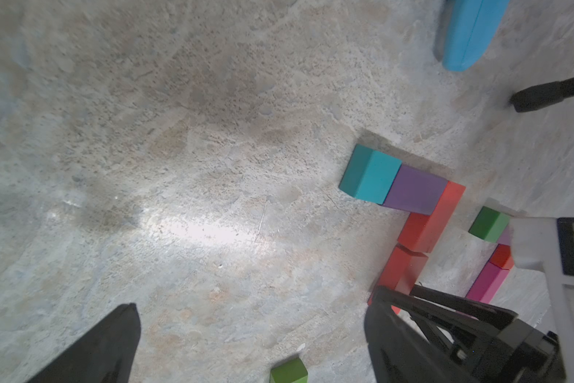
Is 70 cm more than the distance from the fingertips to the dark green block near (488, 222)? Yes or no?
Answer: Yes.
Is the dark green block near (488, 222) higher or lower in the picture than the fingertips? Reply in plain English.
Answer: In the picture, the dark green block near (488, 222) appears higher than the fingertips.
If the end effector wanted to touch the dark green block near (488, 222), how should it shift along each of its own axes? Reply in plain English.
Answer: The gripper should go 23.4 cm right, 6.4 cm down and 13.4 cm forward.
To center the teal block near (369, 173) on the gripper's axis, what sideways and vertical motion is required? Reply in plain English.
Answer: To center the teal block near (369, 173) on the tool axis, the gripper moves 7.0 cm right and 2.1 cm up.
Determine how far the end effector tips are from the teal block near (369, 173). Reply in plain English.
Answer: The gap is 10.1 cm.
